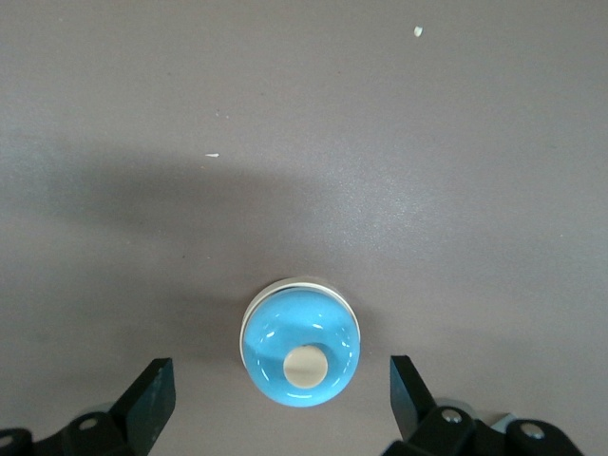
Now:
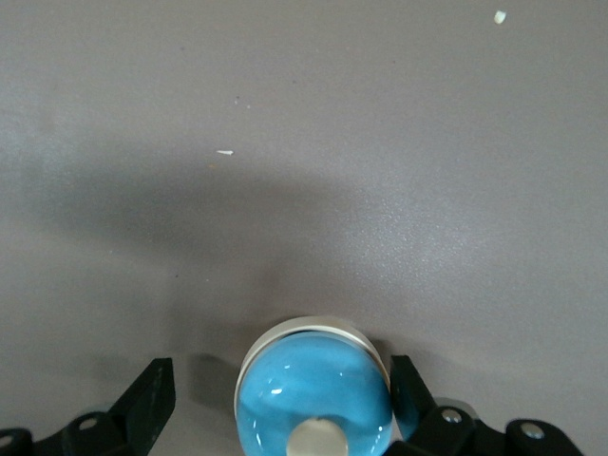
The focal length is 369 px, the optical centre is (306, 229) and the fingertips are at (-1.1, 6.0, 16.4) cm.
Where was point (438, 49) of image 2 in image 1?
[373, 60]
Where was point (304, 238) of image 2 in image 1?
[281, 217]
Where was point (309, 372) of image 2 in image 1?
[295, 316]
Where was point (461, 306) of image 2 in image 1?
[406, 258]
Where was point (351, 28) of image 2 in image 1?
[303, 48]
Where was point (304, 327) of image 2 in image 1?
[288, 285]
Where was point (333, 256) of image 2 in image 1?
[306, 229]
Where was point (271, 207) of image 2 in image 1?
[253, 195]
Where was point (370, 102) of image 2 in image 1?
[323, 105]
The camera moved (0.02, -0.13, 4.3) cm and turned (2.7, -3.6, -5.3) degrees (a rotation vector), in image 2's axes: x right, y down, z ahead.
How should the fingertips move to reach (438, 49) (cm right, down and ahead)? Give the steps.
Same point in image 1: (373, 60)
Lens distortion: small
With the camera's turn undone = (373, 60) rotated by (-2.7, 3.6, 5.3) degrees = (410, 86)
Disparity in y = 86 - 49 = 37 px
Pixels from centre = 86 - 229 = -143 px
Depth = (focal length · move down - pixels from centre · move ahead) / disparity = (369 · (-0.13) - (-143) · 4.3) / 37 = (-47.97 - (-614.9)) / 37 = 566.93 / 37 = 15.3 cm
Right of the camera = (x - centre x) · depth / focal length = (438 - 306) · 15.3 / 369 = 5.5 cm
Down from the camera = (y - centre y) · depth / focal length = (49 - 229) · 15.3 / 369 = -7.5 cm
Offset = (right, down, depth) - fingertips = (5.5, -7.5, 15.3) - (-1.1, 6.0, 16.4) = (6.6, -13.5, -1.1) cm
Between the fingers? no
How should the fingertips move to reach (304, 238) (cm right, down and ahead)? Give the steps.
Same point in image 1: (281, 217)
Lens distortion: small
With the camera's turn undone = (281, 217) rotated by (-2.7, 3.6, 5.3) degrees = (305, 233)
Disparity in y = 233 - 238 = -5 px, too small to triangulate
Estimated depth ≈ 15.5 cm
Right of the camera = (x - centre x) · depth / focal length = (304 - 306) · 15.5 / 369 = -0.1 cm
Down from the camera = (y - centre y) · depth / focal length = (238 - 229) · 15.5 / 369 = 0.4 cm
Offset = (right, down, depth) - fingertips = (-0.1, 0.4, 15.5) - (-1.1, 6.0, 16.4) = (1.0, -5.6, -0.9) cm
Between the fingers? no
